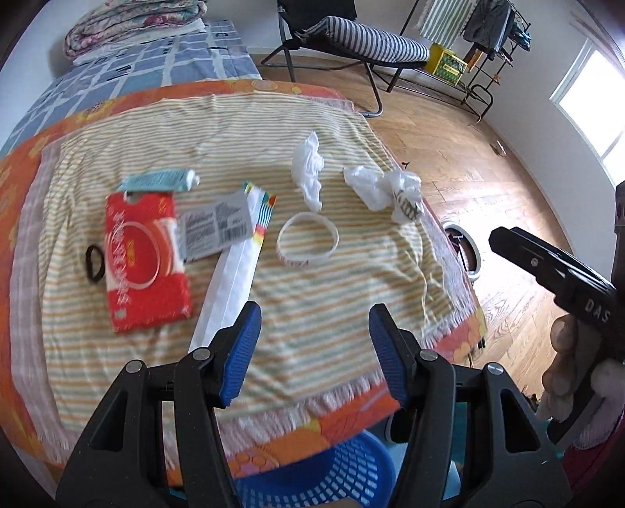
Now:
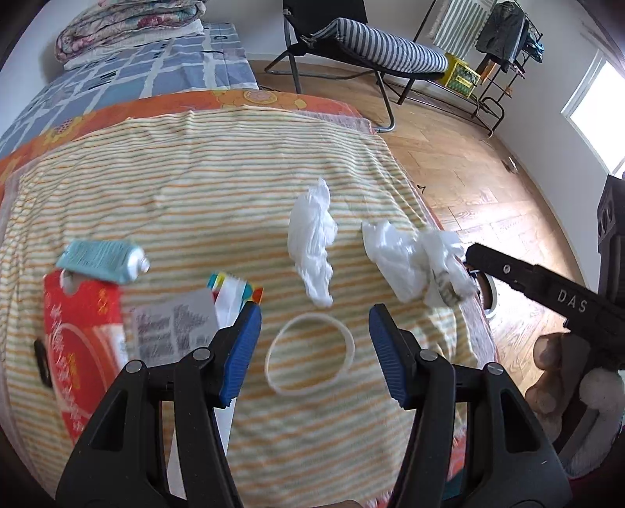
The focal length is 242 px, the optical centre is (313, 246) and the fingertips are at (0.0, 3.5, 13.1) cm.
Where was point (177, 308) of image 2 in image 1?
[218, 206]
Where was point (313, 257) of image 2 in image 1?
[308, 175]
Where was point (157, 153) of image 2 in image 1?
[192, 122]
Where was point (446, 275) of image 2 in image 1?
[402, 193]
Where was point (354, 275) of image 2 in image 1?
[338, 197]
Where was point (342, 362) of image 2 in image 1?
[330, 248]
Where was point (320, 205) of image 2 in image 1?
[312, 146]
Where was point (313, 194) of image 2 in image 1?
[307, 139]
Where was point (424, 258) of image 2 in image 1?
[388, 187]
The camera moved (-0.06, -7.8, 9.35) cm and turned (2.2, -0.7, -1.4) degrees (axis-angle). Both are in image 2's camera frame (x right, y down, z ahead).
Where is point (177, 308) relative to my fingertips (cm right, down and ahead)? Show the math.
Match in image 1: (218, 206)
Lens distortion: too large to triangulate
Estimated depth ≈ 14.2 cm
Right of the camera ≈ -9.3 cm
Down from the camera ≈ 4.2 cm
Offset = (right, down, depth) − fingertips = (-9.3, 4.2, 14.2) − (0.0, 3.5, 13.1) = (-9.3, 0.7, 1.1) cm
Between the fingers? no
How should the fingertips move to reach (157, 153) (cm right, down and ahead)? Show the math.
Match in image 1: (192, 122)
Lens distortion: too large to triangulate
Estimated depth ≈ 21.7 cm
Right of the camera ≈ -17.8 cm
Down from the camera ≈ -10.6 cm
Offset = (right, down, depth) − fingertips = (-17.8, -10.6, 21.7) − (0.0, 3.5, 13.1) = (-17.8, -14.1, 8.6) cm
Between the fingers? no
